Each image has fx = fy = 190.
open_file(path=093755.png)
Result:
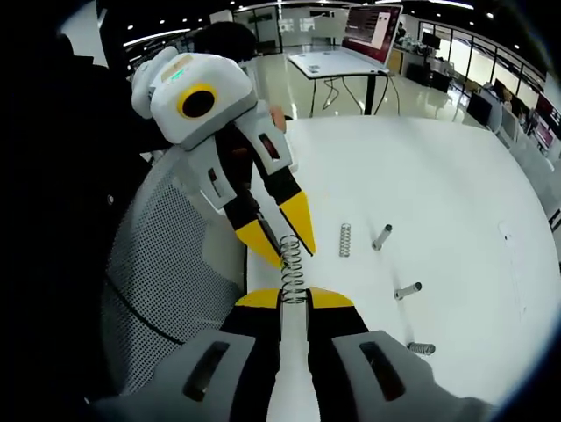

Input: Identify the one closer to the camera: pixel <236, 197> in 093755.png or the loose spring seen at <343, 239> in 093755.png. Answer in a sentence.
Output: Between the loose spring seen at <343, 239> in 093755.png and pixel <236, 197> in 093755.png, the nearer to the camera turns out to be pixel <236, 197> in 093755.png.
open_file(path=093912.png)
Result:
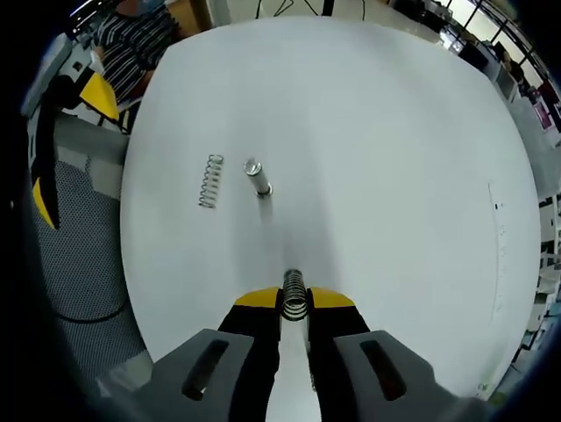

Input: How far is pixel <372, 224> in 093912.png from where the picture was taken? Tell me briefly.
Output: The camera is separated from pixel <372, 224> in 093912.png by 16.5 cm.
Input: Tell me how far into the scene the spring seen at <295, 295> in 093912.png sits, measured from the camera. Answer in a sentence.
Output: Looking through the camera, the spring seen at <295, 295> in 093912.png is about 11.4 cm away.
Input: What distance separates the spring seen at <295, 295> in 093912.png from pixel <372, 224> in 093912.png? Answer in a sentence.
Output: Between the spring seen at <295, 295> in 093912.png and pixel <372, 224> in 093912.png, the distance is 10.1 cm.
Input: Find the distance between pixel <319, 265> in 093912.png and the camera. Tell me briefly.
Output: Pixel <319, 265> in 093912.png sits 15.9 cm from the camera.
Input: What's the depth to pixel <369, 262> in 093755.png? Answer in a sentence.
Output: Along the camera's viewing axis, pixel <369, 262> in 093755.png is 25.4 cm out.
